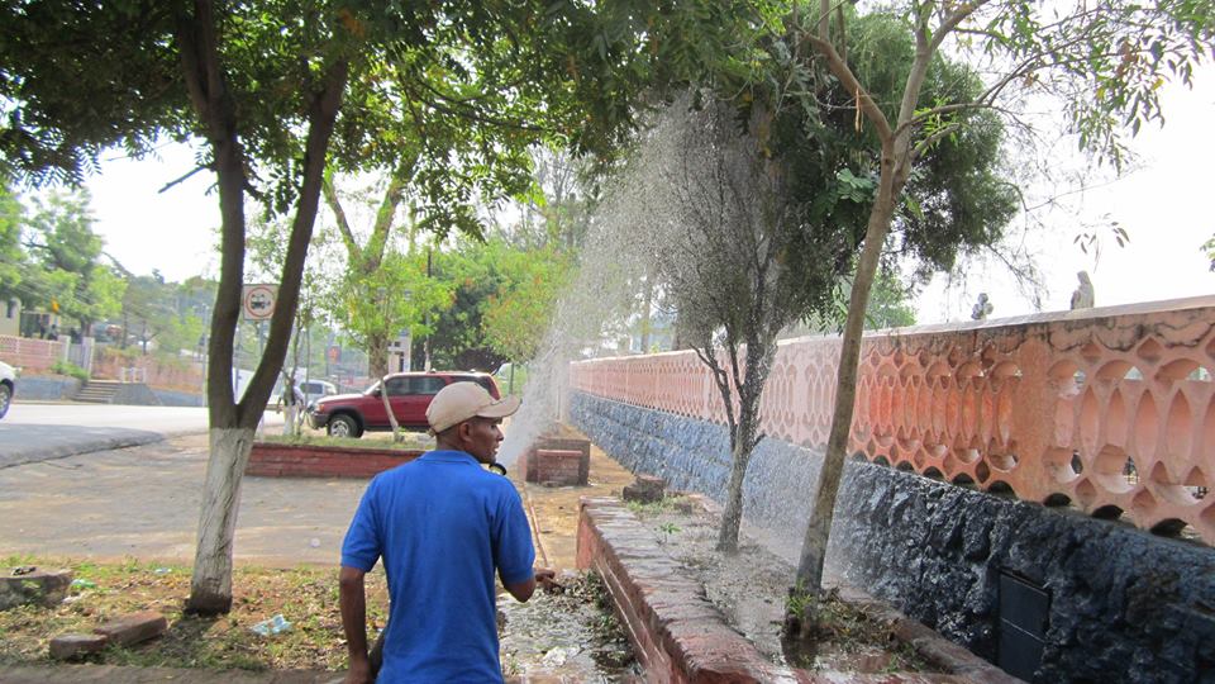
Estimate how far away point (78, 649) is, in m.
4.633
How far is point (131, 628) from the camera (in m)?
4.953
